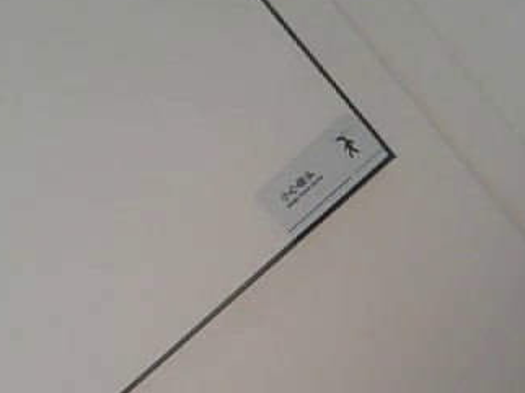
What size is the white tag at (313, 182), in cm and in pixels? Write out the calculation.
Actual size: about 14.3 cm
Edge pixels: (276, 216), (370, 133)
Size in pixels = sqrt((370 - 276)^2 + (216 - 133)^2) = 125 px
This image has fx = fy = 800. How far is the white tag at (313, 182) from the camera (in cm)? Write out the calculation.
Depth = focal length * actual size / size in pixels = 800 * 14.3 / 125 = 91.5 cm
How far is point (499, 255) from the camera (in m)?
0.959
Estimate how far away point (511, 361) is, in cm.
98.8
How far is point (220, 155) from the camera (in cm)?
91.3
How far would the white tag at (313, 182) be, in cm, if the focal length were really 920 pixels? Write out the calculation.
Depth = focal length * actual size / size in pixels = 920 * 14.3 / 125 = 105.2 cm
